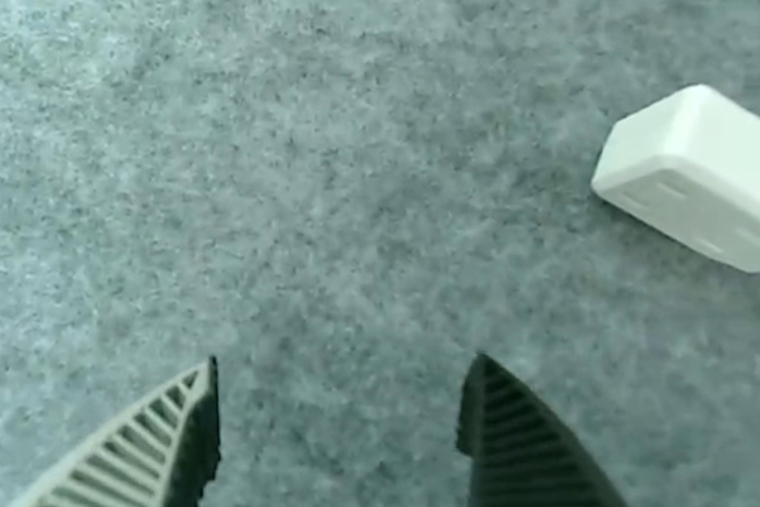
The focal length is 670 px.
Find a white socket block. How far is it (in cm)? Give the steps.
Location: (697, 174)
Edge pixels: (670, 237), (741, 107)
Size in the image = sqrt((741 - 670)^2 + (237 - 107)^2) = 148 px
True size: about 3.4 cm
Distance from the camera = focal length * true size / size in the image = 670 * 3.4 / 148 = 15.4 cm
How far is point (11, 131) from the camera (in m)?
0.166
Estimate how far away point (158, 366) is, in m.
0.158
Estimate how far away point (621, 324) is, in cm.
16.7
